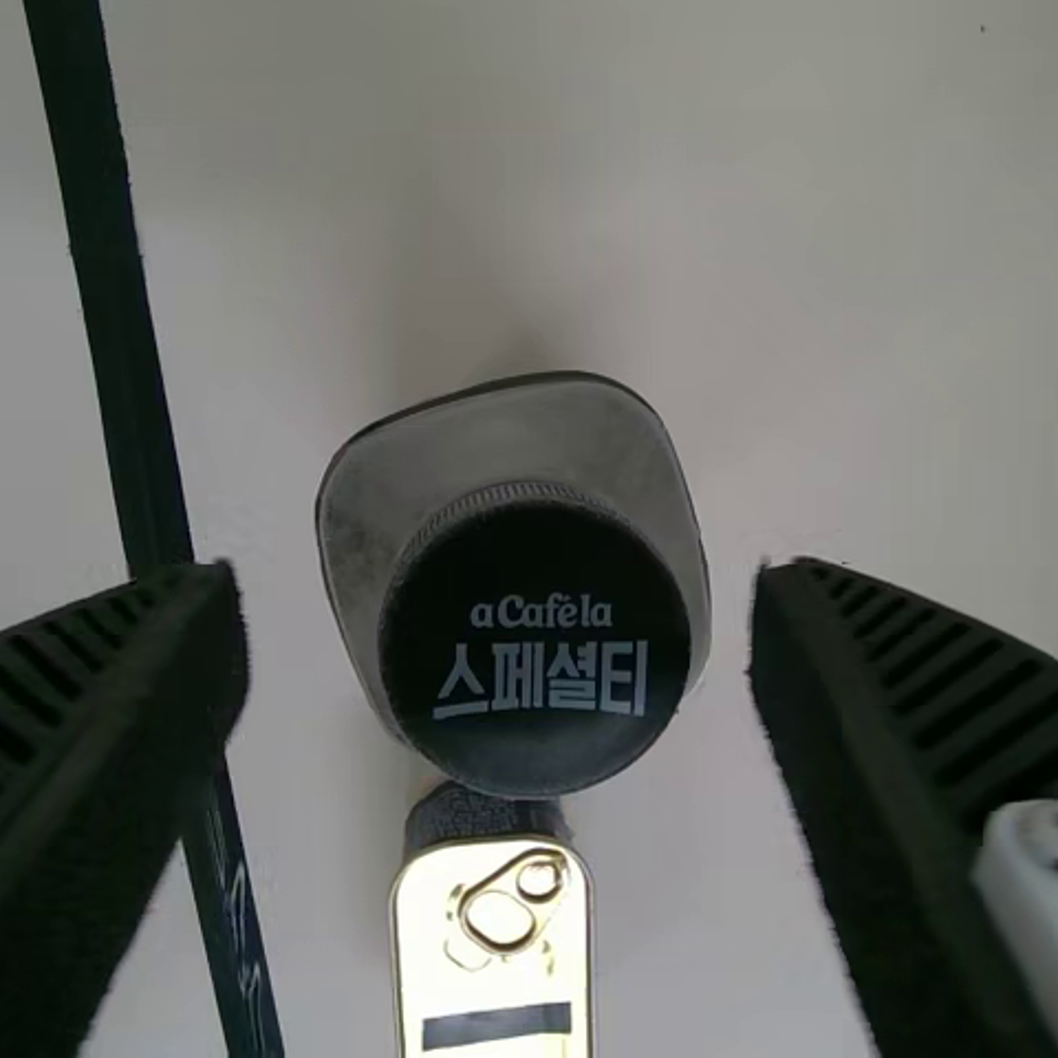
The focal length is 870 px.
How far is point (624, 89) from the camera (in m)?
0.25
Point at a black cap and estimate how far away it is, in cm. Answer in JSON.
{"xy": [532, 638], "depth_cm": 10.7}
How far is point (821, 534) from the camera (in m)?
0.28
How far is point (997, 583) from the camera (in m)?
0.29
